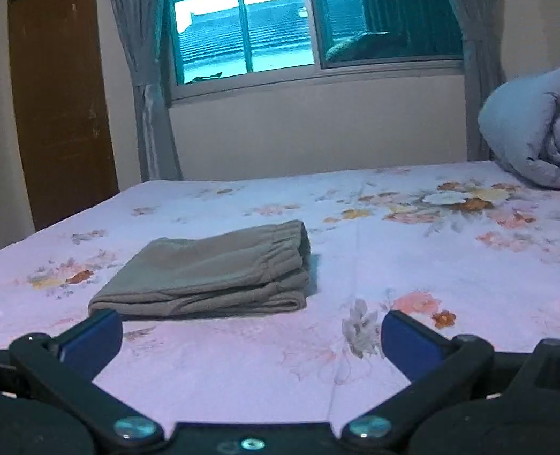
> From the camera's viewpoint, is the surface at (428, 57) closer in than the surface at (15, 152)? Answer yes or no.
yes
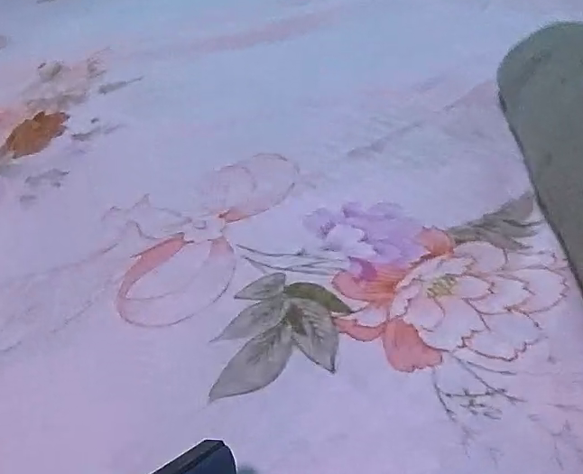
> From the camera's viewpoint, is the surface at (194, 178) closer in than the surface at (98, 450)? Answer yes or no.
no
